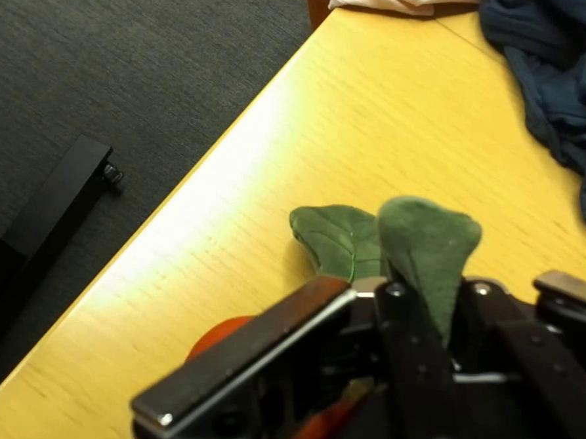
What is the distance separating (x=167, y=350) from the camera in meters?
0.257

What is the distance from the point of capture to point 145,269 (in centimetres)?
27.0

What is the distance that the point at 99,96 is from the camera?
44.85 inches

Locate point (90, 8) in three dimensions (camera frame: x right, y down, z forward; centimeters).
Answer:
(-48.6, -51.1, 120.9)

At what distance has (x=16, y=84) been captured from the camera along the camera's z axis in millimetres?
1127

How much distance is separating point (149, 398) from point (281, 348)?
0.091ft

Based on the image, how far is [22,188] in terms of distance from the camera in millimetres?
1054

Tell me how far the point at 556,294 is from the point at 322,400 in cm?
6.8

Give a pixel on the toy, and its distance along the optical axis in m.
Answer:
(426,238), 0.141 m

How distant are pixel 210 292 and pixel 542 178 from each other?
9.18 inches

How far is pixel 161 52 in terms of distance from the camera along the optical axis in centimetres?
119.3

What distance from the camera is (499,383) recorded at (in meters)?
0.094

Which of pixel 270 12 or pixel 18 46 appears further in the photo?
pixel 270 12

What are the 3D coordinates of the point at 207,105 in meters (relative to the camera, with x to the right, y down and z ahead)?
(-0.202, -0.272, 1.163)

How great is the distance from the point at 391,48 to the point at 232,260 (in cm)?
19.1

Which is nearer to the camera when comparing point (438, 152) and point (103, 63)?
point (438, 152)

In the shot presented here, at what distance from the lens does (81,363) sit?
0.250m

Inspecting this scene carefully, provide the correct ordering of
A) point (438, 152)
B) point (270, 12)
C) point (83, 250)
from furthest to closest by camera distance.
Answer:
point (270, 12)
point (83, 250)
point (438, 152)
